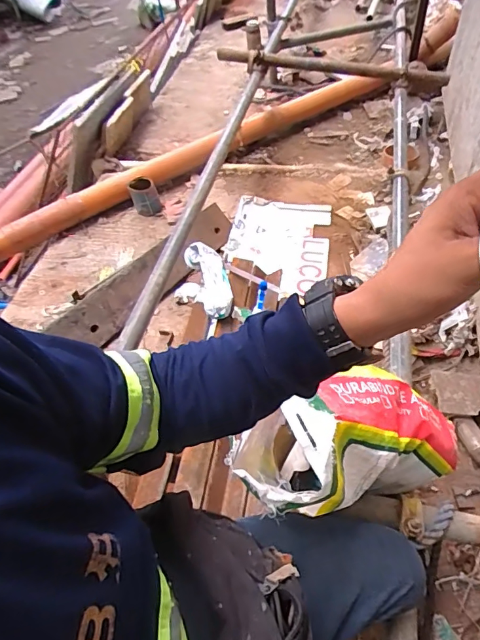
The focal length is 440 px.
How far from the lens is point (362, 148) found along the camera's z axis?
2194 mm

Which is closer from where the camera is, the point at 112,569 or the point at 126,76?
the point at 112,569

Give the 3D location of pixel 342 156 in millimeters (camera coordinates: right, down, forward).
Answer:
(517, -817, 2178)

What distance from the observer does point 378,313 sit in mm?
301

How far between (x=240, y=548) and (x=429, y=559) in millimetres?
602

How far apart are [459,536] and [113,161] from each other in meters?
2.08

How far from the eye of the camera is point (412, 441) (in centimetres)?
68.3

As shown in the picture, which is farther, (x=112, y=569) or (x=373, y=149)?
(x=373, y=149)

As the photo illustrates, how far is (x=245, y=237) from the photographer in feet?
5.78

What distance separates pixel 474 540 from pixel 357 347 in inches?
23.10

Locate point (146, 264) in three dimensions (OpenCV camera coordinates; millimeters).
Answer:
(-319, -189, 1540)

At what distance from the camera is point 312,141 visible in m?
2.25

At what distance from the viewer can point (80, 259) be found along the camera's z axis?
1.75 m

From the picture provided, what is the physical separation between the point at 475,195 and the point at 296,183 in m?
1.89

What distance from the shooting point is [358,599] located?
0.56m

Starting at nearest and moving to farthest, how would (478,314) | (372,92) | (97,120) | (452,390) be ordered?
(452,390) → (478,314) → (97,120) → (372,92)

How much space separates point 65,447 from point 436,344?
1257 millimetres

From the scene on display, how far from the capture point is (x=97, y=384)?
320 millimetres

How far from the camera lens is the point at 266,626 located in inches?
14.09

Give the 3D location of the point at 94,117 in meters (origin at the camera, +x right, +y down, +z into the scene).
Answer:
(-0.662, -0.930, 2.087)

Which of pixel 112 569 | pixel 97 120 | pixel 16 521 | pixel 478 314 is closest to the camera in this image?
pixel 16 521

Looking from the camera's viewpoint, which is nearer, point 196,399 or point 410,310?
point 410,310

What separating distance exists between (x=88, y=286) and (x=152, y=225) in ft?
1.26
